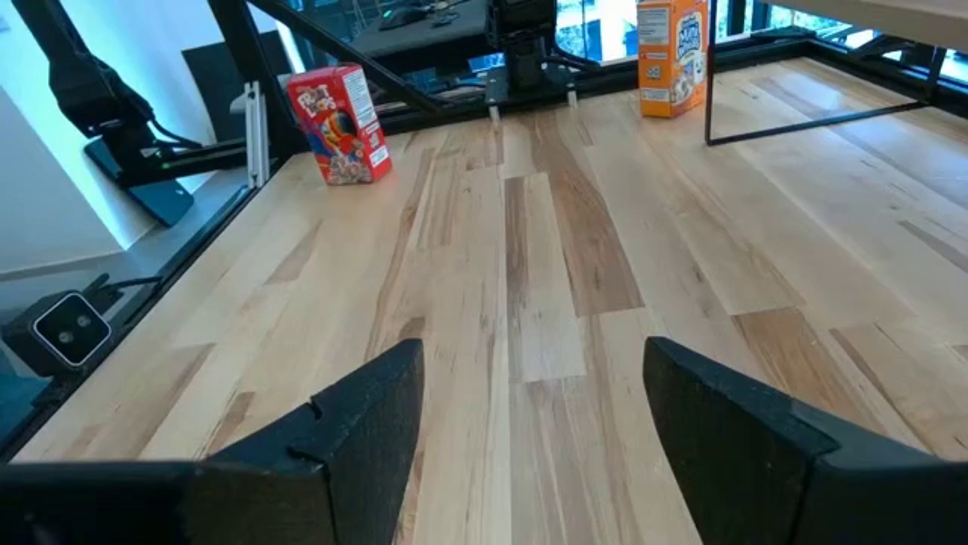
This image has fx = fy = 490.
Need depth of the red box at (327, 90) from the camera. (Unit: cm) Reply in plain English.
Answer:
Measured from the camera, the red box at (327, 90) is 52.0 cm away.
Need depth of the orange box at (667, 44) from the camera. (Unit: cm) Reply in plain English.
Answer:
Measured from the camera, the orange box at (667, 44) is 51.2 cm away.
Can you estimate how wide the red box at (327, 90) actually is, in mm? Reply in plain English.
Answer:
The red box at (327, 90) has a width of 83 mm.
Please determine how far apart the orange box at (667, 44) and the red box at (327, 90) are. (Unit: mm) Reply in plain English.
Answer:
The red box at (327, 90) lies at a distance from the orange box at (667, 44) of about 363 mm.
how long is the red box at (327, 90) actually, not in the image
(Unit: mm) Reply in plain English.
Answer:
At its longest, the red box at (327, 90) measures roughly 127 mm.
